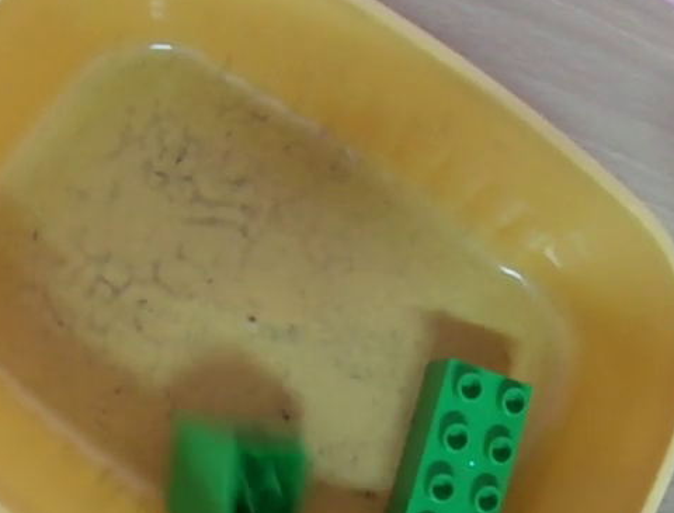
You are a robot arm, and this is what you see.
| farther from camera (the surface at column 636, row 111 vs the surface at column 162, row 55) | the surface at column 636, row 111 |
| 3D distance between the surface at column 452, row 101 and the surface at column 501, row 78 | 8.3 cm |
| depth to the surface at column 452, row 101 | 16.4 cm |
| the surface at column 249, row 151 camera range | 20.2 cm |
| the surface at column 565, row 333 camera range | 20.1 cm |
